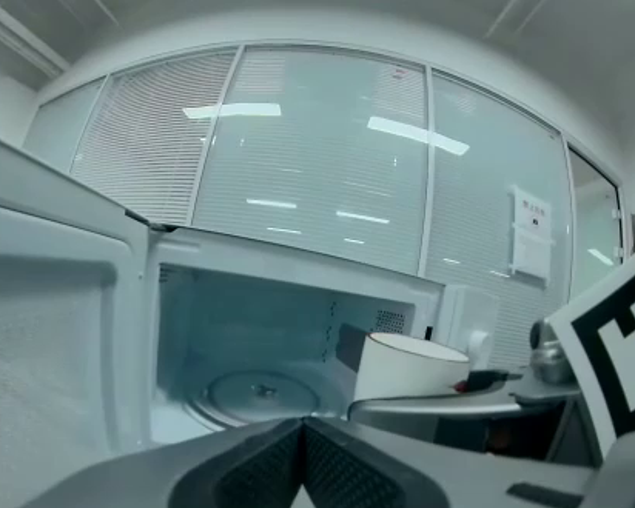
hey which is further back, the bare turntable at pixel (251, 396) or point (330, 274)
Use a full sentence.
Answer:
For the bare turntable at pixel (251, 396) versus point (330, 274), the deeper object is the bare turntable at pixel (251, 396).
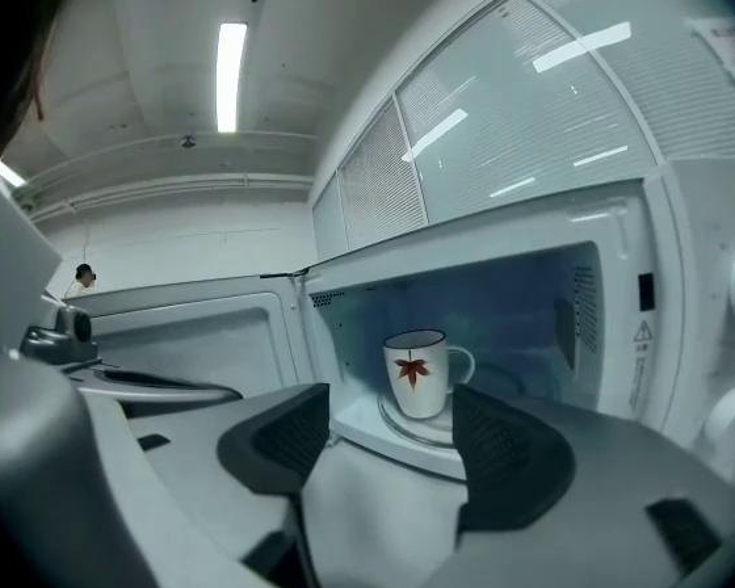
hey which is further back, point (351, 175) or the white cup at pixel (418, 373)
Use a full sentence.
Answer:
For point (351, 175) versus the white cup at pixel (418, 373), the deeper object is point (351, 175).
